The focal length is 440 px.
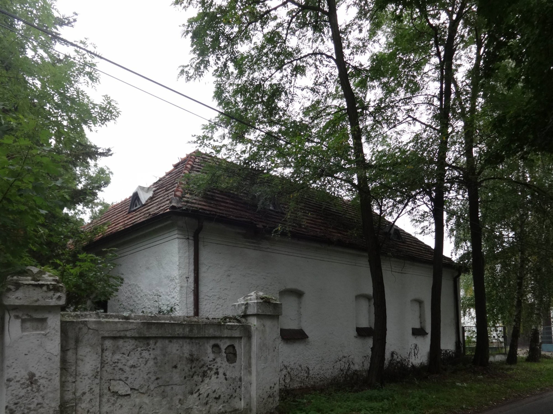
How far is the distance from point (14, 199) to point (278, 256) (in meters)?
7.65

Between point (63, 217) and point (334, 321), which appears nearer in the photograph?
point (63, 217)

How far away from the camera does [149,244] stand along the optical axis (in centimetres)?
1070

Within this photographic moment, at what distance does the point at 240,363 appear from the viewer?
22.4 ft

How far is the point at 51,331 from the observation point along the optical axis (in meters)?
4.79

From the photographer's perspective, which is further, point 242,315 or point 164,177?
point 164,177

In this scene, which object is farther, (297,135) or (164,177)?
(164,177)

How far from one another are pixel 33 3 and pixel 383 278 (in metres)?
13.3

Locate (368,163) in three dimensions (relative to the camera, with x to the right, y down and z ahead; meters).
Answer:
(2.10, -1.00, 10.14)

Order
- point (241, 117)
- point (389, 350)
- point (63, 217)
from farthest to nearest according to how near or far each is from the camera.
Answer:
1. point (389, 350)
2. point (241, 117)
3. point (63, 217)

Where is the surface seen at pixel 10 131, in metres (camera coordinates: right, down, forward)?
(-3.43, -0.97, 5.72)

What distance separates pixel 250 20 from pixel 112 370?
31.1 ft

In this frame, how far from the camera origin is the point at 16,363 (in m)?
4.52

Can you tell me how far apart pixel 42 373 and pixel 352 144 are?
312 inches

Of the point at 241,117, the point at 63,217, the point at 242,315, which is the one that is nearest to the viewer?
the point at 242,315

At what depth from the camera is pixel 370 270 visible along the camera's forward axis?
1271 cm

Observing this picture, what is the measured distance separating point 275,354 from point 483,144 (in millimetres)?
7483

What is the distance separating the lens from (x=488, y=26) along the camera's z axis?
7.05 m

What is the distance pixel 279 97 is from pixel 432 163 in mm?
4528

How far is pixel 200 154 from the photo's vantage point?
1239 cm

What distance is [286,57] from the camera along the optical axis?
12273 mm

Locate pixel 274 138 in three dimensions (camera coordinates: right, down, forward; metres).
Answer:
(-0.06, -1.66, 10.71)

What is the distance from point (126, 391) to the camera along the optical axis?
545 centimetres
